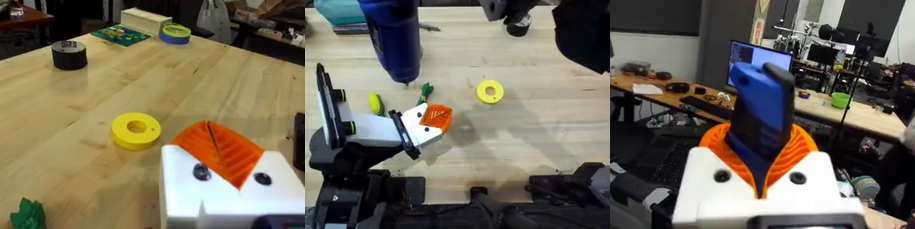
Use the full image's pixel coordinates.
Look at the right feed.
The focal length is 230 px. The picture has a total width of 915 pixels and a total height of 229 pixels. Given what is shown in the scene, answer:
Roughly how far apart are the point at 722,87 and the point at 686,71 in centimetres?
55.3

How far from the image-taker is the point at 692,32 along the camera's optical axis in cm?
310.9

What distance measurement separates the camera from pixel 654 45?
2602 millimetres

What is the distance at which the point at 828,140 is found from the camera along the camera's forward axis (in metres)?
2.80

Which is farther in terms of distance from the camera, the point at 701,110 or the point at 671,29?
the point at 671,29

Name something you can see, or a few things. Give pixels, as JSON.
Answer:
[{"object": "blue screwdriver", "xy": [761, 124]}]

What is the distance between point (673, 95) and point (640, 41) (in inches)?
43.19

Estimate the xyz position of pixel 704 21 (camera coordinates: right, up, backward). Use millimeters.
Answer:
(-806, 1306, -3197)

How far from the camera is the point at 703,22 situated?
320.8 cm

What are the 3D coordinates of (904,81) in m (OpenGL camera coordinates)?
(3.088, 0.730, -5.186)

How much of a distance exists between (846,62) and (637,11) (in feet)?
14.73

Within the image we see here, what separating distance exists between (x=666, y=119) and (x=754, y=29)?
65.87 inches

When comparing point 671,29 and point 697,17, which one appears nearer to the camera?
point 671,29

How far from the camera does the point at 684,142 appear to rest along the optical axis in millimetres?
1031

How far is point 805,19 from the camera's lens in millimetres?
6486

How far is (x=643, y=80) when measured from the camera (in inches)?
78.40

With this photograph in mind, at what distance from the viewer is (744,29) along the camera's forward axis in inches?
118.76

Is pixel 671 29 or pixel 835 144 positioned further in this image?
pixel 671 29
